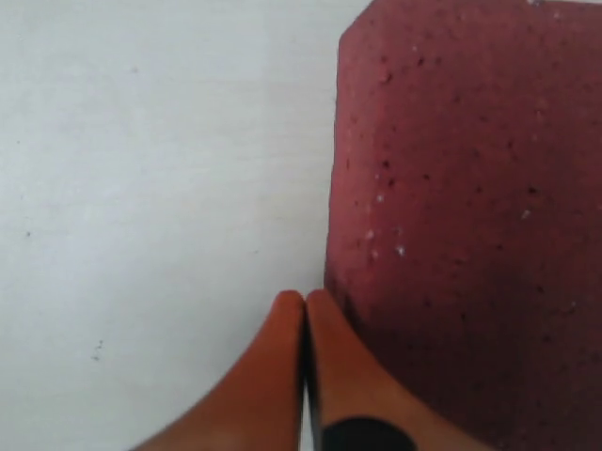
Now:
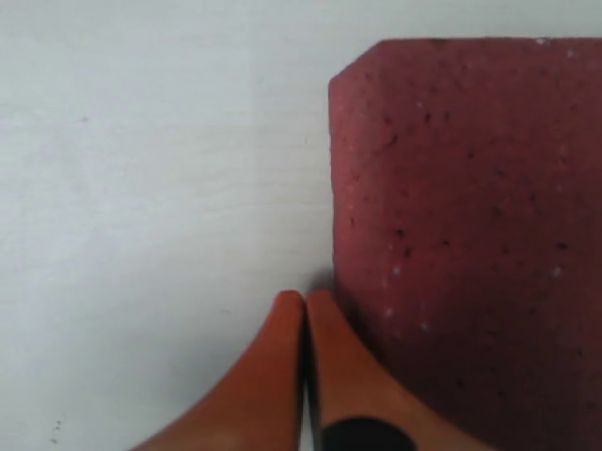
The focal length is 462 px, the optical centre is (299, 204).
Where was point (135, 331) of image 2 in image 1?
[172, 265]
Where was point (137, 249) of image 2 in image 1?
[177, 192]
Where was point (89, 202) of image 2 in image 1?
[136, 147]
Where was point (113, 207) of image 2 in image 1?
[157, 152]
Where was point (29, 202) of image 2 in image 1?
[84, 144]
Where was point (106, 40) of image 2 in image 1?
out of view
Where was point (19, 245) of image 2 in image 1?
[73, 182]
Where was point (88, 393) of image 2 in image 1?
[129, 317]
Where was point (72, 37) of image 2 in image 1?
out of view
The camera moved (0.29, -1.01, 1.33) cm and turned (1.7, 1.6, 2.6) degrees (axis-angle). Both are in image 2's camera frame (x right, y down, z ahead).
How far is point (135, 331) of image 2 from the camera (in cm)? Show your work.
In image 1: (172, 265)
Lens distortion: small
Without the rotation = (172, 265) rotated by (-1.7, -1.6, -2.6) degrees = (161, 286)
Disparity in y = 286 - 331 = -45 px
Pixels from centre = 286 - 204 = 82 px
Depth = (focal length · move down - pixels from centre · move ahead) / disparity = (462 · (-1.01) - 82 · 1.33) / (-45) = (-466.62 - 109.06) / (-45) = -575.68 / (-45) = 12.8 cm
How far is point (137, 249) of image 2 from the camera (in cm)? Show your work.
In image 1: (177, 192)
Lens distortion: small
Without the rotation = (177, 192) rotated by (-1.7, -1.6, -2.6) degrees = (163, 212)
Disparity in y = 212 - 249 = -37 px
Pixels from centre = 212 - 204 = 8 px
Depth = (focal length · move down - pixels from centre · move ahead) / disparity = (462 · (-1.01) - 8 · 1.33) / (-37) = (-466.62 - 10.64) / (-37) = -477.26 / (-37) = 12.9 cm
